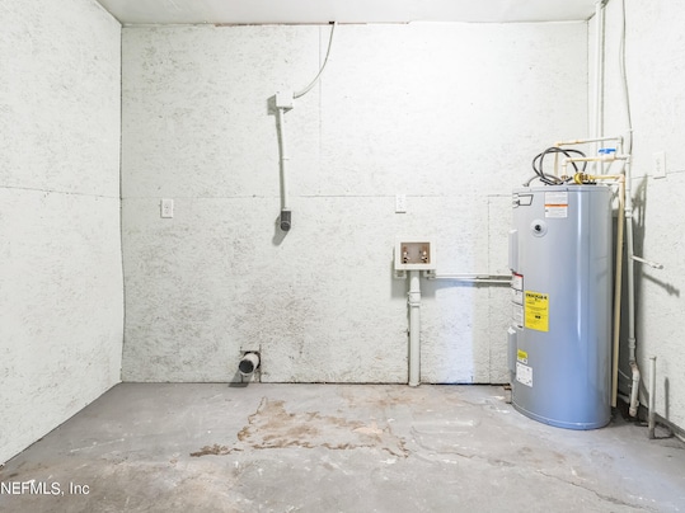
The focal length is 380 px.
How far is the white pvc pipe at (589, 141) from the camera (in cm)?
201.4
